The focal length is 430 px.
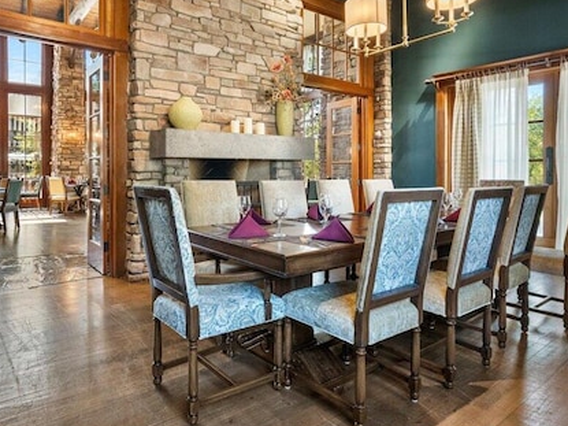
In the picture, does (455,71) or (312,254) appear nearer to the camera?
(312,254)

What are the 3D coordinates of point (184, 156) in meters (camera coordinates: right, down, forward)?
(-0.93, -0.53, 4.01)

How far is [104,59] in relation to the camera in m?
4.05

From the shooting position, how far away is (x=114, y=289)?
3.79 meters

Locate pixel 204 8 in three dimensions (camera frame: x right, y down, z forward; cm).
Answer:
(-82, -210, 433)

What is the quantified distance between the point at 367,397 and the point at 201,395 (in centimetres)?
77

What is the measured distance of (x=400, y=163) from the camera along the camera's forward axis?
629cm

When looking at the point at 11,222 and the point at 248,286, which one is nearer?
the point at 248,286

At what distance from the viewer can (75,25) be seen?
148 inches

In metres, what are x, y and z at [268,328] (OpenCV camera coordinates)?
(-0.07, 0.55, 2.12)

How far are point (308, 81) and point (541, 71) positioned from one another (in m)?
2.65

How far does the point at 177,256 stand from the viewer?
181cm

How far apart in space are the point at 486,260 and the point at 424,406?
0.82m

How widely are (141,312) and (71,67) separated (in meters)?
9.88

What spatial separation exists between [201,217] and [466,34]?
4340 millimetres

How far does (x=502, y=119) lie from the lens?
16.7 feet

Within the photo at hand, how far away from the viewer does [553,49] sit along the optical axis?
4.70m

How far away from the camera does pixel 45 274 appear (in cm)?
427

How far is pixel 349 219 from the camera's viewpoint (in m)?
3.09

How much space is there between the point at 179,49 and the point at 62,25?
1050mm

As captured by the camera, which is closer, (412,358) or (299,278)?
(412,358)

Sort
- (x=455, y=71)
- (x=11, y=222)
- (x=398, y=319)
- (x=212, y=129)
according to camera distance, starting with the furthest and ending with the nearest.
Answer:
(x=11, y=222) → (x=455, y=71) → (x=212, y=129) → (x=398, y=319)

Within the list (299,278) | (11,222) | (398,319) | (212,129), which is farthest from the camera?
(11,222)
